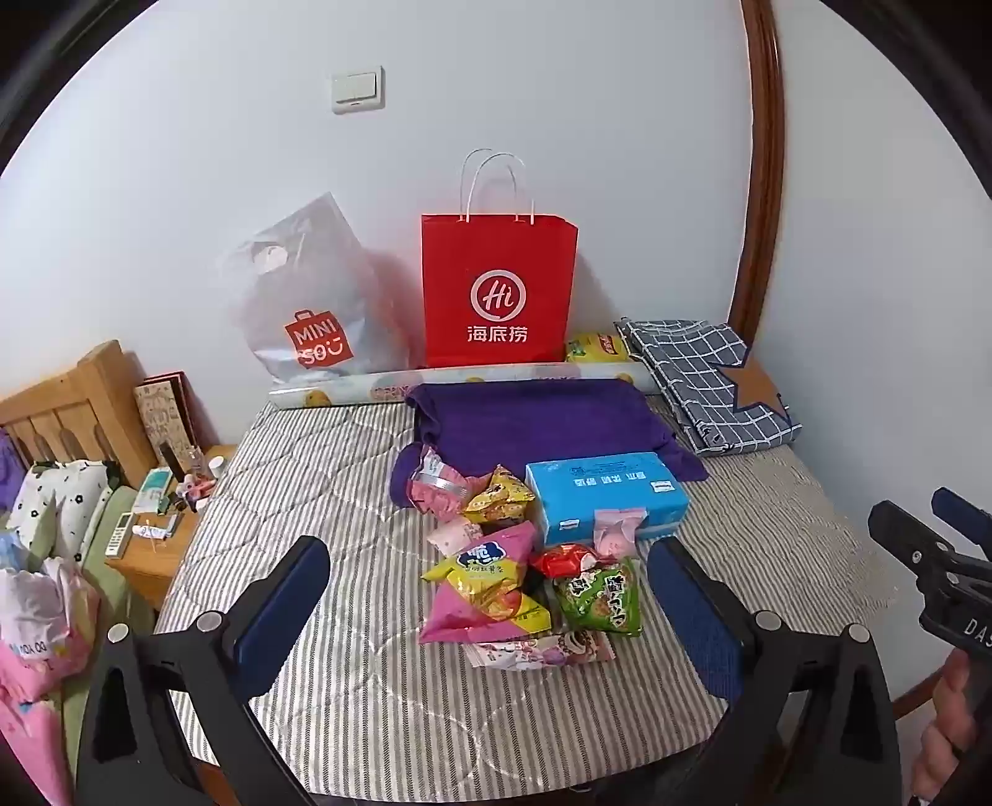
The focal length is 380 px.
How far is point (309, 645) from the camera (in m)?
0.26
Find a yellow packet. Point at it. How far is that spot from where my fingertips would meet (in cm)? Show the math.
Where the fingertips would meet: pixel (489, 528), depth ≈ 13.1 cm
Yellow packet: pixel (498, 500), depth ≈ 33.0 cm
Forward = object depth - fingertip depth = 33.0 - 13.1 = 19.9 cm
Right of the fingertips ≈ 0.8 cm
Down from the fingertips ≈ 2.7 cm
Straight-line distance = √(forward² + right² + down²) = √(19.9² + 0.8² + 2.7²) = 20.1 cm
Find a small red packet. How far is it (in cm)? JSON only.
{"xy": [564, 558], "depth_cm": 29.8}
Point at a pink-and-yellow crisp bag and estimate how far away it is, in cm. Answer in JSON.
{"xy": [490, 588], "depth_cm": 26.6}
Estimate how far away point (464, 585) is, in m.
0.26
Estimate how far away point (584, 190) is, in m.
0.56
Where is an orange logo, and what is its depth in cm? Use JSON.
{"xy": [320, 341], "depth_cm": 53.1}
